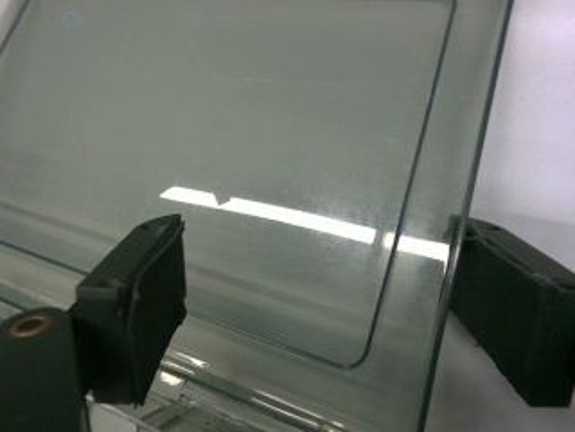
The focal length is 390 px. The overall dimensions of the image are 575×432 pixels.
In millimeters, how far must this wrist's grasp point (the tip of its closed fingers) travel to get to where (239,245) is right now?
22

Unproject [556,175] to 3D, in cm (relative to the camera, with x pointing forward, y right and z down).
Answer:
(10.3, 7.0, -1.1)

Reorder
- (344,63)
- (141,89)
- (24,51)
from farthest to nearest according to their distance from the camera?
(24,51)
(141,89)
(344,63)

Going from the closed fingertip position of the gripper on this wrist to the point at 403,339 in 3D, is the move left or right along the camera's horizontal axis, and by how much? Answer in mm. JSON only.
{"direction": "right", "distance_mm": 20}

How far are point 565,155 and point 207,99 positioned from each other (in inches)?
4.19

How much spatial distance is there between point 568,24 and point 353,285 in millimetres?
91

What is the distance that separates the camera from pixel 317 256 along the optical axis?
0.355 ft

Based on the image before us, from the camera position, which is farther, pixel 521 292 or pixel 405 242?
pixel 405 242

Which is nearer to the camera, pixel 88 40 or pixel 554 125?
pixel 554 125

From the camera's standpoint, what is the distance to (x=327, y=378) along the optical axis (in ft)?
0.303

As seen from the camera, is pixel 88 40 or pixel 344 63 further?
pixel 88 40

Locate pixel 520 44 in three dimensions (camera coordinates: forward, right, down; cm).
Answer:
(10.9, 6.4, -4.7)

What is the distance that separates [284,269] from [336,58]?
0.066 m

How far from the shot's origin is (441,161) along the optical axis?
4.23 inches

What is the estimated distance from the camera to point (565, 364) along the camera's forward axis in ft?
0.216

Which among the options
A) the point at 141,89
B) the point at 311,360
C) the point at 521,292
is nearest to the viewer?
the point at 521,292

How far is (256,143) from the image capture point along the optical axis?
0.124 metres

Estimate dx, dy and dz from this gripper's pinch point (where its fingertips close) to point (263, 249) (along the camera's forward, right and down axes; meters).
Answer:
(0.005, -0.014, 0.002)

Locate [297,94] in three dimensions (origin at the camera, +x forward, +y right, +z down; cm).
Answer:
(12.3, 0.3, -3.8)

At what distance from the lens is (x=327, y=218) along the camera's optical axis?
113 millimetres

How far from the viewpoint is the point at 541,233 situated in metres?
0.103

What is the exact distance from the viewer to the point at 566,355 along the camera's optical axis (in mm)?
65

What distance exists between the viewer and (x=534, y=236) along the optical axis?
0.103 metres

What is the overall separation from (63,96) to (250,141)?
0.274 feet

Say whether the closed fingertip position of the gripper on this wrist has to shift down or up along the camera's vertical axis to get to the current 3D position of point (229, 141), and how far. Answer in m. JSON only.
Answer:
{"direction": "up", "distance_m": 0.033}

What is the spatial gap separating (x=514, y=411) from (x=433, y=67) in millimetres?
94
